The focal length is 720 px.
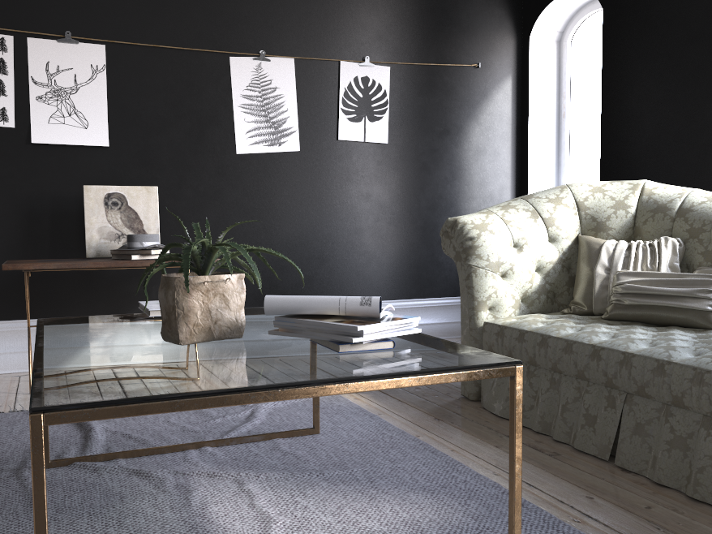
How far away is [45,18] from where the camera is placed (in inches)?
177

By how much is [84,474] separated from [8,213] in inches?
96.6

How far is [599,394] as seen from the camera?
2.81 meters

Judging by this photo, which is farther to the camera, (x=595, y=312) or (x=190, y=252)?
(x=595, y=312)

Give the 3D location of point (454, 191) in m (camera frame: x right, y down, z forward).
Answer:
(0.78, -0.60, 5.70)

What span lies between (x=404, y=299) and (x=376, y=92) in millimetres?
1582

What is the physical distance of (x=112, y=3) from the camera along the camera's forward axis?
4639 mm

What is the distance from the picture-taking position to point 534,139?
19.3ft

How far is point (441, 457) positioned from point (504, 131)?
3715mm

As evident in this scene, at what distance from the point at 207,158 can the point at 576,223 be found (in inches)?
98.4

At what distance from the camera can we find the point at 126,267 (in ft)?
13.3

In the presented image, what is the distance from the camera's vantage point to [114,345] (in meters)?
2.01

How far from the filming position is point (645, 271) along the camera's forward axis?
329cm

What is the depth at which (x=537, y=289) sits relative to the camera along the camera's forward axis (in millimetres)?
3733

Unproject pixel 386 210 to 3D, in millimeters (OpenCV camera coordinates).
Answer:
(231, -428, 5478)

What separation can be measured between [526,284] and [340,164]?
6.77 feet

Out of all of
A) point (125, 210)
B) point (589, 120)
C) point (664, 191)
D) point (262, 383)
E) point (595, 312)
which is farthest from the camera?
point (589, 120)

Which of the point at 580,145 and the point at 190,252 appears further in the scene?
the point at 580,145

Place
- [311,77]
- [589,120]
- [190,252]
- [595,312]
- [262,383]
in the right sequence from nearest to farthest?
1. [262,383]
2. [190,252]
3. [595,312]
4. [311,77]
5. [589,120]

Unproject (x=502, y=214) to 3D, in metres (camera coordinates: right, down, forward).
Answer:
(0.77, -0.28, 3.81)

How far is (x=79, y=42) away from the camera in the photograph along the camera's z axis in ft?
15.0

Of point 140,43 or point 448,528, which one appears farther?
point 140,43

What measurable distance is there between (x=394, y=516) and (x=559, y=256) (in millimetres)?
2038
